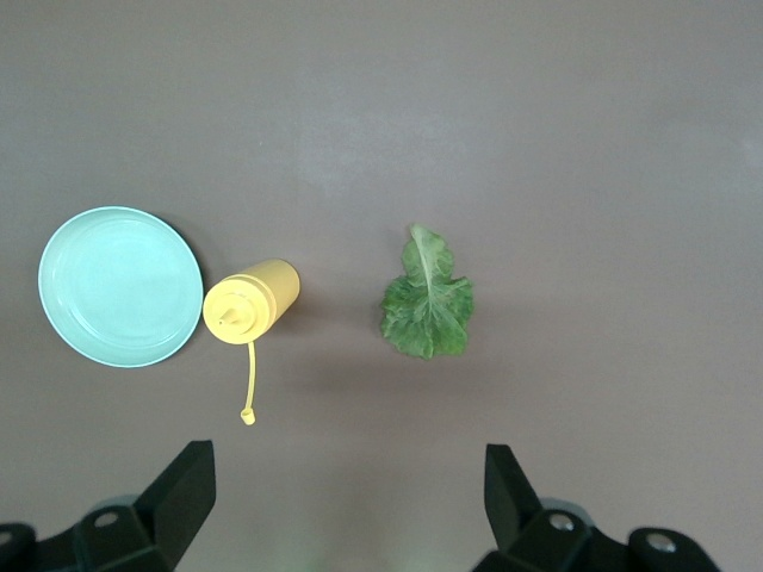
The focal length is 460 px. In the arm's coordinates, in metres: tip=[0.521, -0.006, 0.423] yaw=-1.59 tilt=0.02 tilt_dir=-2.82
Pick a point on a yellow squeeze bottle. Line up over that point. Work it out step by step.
Yellow squeeze bottle: at (244, 303)
Where the gripper would land: (370, 290)
Error right in the picture ≈ -0.109 m
Error up in the picture ≈ 0.014 m, after correcting for the viewing angle (in raw pixels, the point is below the landing spot)
Picture right, in the arm's axes = (cos(yaw), sin(yaw)) = (cos(-1.59), sin(-1.59)) = (-0.019, -1.000)
Picture up, in the arm's axes = (-sin(yaw), cos(yaw)) = (1.000, -0.019)
Move = error right · picture right + error up · picture up = -0.109 · (-0.019, -1.000) + 0.014 · (1.000, -0.019) = (0.016, 0.109) m
New position = tip + move = (0.521, -0.006) + (0.016, 0.109) = (0.537, 0.103) m
Length of the move = √(0.016² + 0.109²) = 0.110 m
Lined up before the move (within 0.02 m)? 0.110 ≥ 0.02, so no
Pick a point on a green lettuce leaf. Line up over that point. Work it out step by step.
Green lettuce leaf: at (427, 306)
Where the gripper would land: (370, 290)
Error right in the picture ≈ 0.070 m
Error up in the picture ≈ -0.019 m
Picture right, in the arm's axes = (cos(yaw), sin(yaw)) = (cos(-1.59), sin(-1.59)) = (-0.019, -1.000)
Picture up, in the arm's axes = (-sin(yaw), cos(yaw)) = (1.000, -0.019)
Move = error right · picture right + error up · picture up = 0.070 · (-0.019, -1.000) + (-0.019) · (1.000, -0.019) = (-0.020, -0.070) m
New position = tip + move = (0.521, -0.006) + (-0.020, -0.070) = (0.501, -0.076) m
Length of the move = √((-0.020)² + (-0.070)²) = 0.073 m
Lined up before the move (within 0.02 m)? 0.073 ≥ 0.02, so no
